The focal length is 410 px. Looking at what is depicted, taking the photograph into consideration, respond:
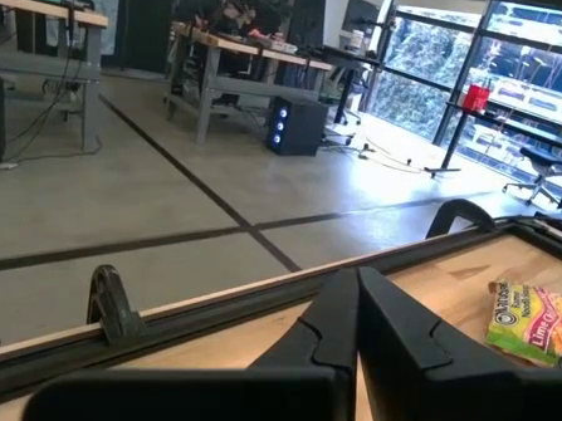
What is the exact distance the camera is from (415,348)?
6.2 cm

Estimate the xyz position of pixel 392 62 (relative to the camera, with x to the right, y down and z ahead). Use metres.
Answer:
(1.408, -1.863, 5.010)

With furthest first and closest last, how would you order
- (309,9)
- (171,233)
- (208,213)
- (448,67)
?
1. (448,67)
2. (309,9)
3. (208,213)
4. (171,233)

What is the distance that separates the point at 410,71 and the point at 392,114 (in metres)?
0.561

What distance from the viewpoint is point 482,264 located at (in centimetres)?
57.6

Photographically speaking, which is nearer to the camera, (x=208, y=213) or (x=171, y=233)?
(x=171, y=233)

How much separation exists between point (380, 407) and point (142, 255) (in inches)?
78.95

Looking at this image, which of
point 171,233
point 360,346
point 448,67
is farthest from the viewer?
point 448,67

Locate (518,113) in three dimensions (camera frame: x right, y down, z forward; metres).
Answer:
(2.489, -1.019, 4.031)

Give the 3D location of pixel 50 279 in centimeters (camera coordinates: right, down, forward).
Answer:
(-89.7, 27.2, 168.5)

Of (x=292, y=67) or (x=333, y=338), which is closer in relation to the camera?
(x=333, y=338)

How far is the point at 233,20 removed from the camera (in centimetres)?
346.9

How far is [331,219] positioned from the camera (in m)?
2.809

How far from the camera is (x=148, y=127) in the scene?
371.7cm

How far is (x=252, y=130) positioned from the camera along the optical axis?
4.455 meters

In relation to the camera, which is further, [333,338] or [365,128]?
[365,128]

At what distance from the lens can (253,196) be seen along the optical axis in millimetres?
2861

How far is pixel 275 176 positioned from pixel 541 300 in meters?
2.956

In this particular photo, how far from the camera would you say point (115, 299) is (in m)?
0.311

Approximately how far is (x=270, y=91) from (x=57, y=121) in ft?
5.663

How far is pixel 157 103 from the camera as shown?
4476mm

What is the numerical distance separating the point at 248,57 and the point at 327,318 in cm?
382.2

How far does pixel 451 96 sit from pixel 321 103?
1.709 m
